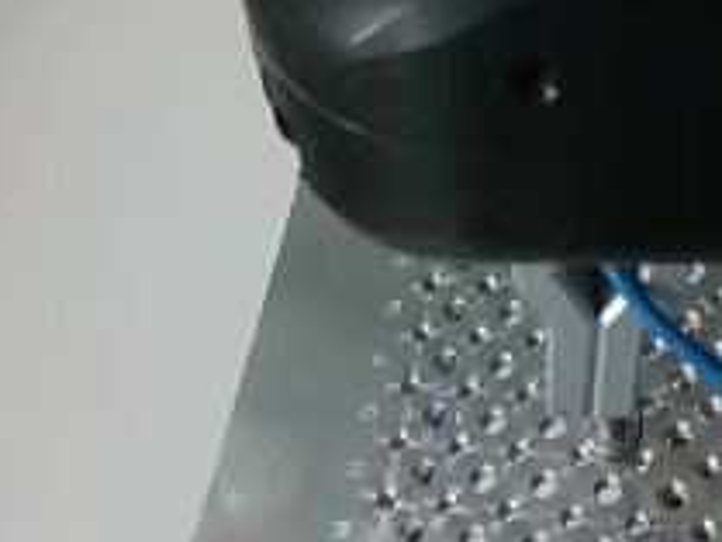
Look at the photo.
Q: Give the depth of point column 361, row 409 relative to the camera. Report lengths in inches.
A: Somewhere near 13.9in.
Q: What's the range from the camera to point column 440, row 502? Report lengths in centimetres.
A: Looks like 32.9cm.
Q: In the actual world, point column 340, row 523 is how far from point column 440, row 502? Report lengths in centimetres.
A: The distance is about 3.3cm.
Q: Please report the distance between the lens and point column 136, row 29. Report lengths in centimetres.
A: It's about 50.1cm away.
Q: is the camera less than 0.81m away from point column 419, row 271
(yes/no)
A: yes
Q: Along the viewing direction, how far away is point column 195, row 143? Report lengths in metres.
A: About 0.452m from the camera.
